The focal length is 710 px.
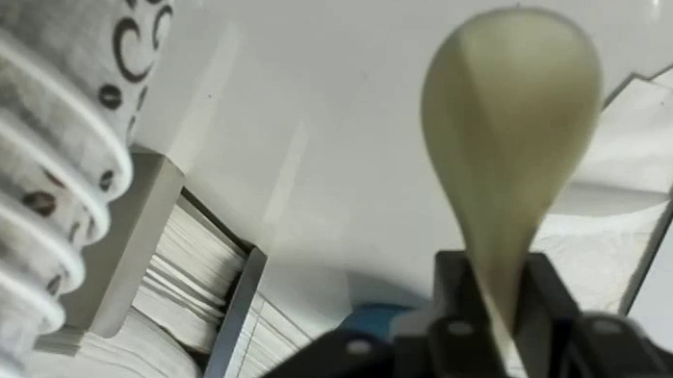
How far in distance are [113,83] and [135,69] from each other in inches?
0.41

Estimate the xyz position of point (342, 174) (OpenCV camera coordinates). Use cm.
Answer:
(0.3, -0.7, 37.6)

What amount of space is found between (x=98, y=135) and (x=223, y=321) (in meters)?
0.36

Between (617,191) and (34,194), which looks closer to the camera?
(34,194)

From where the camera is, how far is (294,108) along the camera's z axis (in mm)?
334

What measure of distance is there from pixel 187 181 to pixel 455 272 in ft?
1.02

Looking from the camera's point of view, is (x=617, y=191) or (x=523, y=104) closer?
(x=523, y=104)

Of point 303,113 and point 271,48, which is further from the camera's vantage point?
point 303,113

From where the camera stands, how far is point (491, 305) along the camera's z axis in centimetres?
15.5

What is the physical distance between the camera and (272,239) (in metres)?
0.49

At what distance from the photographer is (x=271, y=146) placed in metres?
0.37

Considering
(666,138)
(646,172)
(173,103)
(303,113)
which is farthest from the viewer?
(173,103)

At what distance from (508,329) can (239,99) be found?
0.21 meters

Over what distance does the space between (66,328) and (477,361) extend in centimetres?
31.5

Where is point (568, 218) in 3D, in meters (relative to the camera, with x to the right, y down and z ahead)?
(0.112, 0.014, 0.336)

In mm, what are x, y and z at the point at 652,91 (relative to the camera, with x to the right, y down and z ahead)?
(113, -35, 251)

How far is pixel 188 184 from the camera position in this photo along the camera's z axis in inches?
17.59

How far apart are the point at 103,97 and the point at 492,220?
86 mm

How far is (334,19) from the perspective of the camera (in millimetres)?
271

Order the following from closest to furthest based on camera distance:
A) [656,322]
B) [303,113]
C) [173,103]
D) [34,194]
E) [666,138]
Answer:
[34,194], [666,138], [303,113], [173,103], [656,322]

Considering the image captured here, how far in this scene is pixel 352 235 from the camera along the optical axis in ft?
1.46

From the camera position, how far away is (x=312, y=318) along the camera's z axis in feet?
2.07

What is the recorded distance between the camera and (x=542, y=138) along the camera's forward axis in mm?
152
